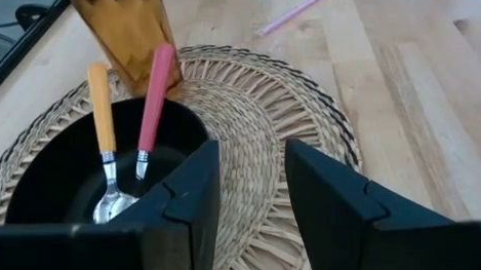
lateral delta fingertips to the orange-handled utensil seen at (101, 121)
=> Left: 4 inches.
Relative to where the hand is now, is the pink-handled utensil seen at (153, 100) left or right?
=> Left.
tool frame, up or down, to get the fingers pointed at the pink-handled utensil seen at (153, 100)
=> Down.
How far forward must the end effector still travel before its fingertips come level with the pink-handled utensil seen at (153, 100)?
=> 7 inches.
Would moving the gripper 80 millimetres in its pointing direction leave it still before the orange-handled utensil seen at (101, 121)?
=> Yes.
